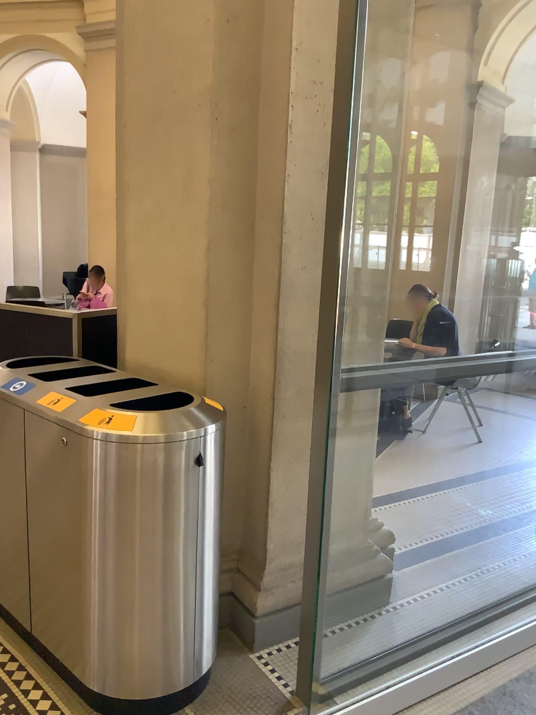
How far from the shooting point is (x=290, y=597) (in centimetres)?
236

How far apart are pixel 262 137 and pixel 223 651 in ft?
6.37

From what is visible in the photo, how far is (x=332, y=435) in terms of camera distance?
191cm

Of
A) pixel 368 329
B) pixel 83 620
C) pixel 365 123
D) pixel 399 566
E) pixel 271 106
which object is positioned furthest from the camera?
pixel 399 566

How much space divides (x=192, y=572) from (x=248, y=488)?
1.82ft

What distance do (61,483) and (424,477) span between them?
286 cm

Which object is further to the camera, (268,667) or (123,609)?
(268,667)

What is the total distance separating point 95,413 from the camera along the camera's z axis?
1853 mm

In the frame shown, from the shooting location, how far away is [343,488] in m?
2.50

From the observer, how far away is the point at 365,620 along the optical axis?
8.32 ft

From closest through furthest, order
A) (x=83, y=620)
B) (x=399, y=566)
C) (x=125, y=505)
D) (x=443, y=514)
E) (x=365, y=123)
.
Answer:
(x=125, y=505) < (x=83, y=620) < (x=365, y=123) < (x=399, y=566) < (x=443, y=514)

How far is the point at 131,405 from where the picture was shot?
1.97 meters

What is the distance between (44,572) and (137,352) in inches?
37.4

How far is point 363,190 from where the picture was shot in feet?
7.58

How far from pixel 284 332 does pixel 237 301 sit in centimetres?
23

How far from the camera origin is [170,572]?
73.0 inches

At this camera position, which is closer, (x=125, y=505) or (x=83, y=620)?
(x=125, y=505)

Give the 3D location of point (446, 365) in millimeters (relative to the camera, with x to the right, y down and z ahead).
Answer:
(648, 38, 2174)

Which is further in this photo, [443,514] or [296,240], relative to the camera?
[443,514]

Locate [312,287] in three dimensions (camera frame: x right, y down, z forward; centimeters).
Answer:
(16, -25, 222)

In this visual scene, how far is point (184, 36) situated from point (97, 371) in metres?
1.34

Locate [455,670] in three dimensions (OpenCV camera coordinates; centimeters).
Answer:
(68, 115, 217)

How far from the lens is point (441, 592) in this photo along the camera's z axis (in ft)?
9.07
